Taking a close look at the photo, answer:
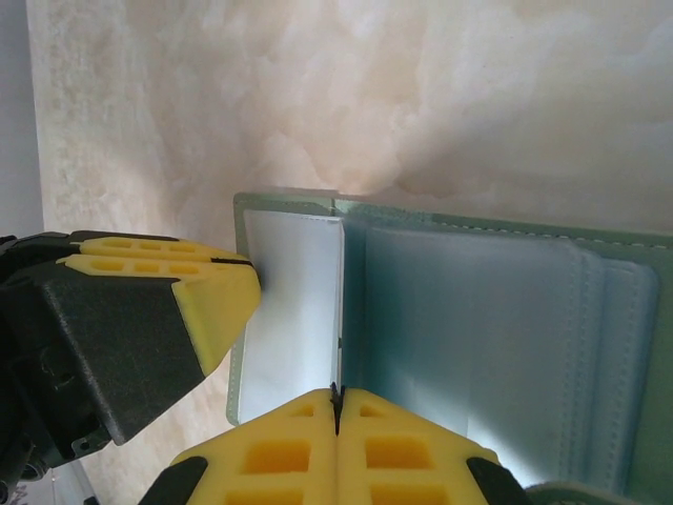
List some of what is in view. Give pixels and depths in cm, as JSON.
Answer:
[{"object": "open card holder", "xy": [473, 316], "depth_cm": 10.6}]

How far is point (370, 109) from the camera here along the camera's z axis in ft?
0.408

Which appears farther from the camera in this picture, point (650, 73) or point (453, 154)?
point (453, 154)

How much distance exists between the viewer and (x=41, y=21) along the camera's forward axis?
14.81 inches

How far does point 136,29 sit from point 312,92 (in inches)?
6.31

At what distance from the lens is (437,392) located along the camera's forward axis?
0.383ft

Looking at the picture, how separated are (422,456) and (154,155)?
22.6 cm

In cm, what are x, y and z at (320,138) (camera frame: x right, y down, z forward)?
(-0.6, -4.0, 14.1)

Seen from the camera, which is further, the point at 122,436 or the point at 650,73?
the point at 122,436

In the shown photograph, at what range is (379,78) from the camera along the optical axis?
12.1 cm

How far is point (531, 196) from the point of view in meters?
0.095

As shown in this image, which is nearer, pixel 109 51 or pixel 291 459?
pixel 291 459

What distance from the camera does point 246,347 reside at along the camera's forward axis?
0.183m

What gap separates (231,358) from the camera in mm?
193

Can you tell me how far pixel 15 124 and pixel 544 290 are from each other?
0.599m

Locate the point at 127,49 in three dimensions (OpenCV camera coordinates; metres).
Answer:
(-0.126, -0.125, 0.246)

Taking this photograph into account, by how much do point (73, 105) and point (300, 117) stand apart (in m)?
0.291

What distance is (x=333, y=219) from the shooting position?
13.8 cm
